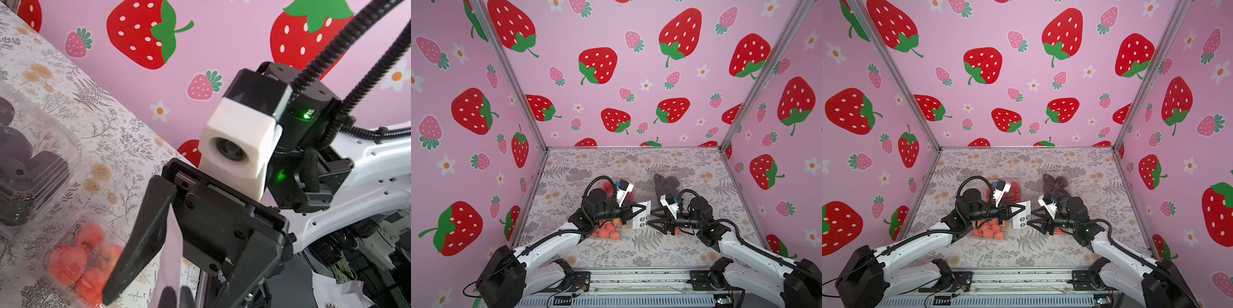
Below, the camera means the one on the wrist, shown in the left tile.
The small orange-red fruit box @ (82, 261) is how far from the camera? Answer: 26.9 cm
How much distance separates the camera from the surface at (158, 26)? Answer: 59.5 cm
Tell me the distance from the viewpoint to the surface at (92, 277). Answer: 26.6 cm
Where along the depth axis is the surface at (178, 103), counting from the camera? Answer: 65.8 cm
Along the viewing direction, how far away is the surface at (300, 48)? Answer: 56.9 cm
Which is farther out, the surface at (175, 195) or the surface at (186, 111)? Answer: The surface at (186, 111)
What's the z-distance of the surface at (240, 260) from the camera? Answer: 16.0 cm
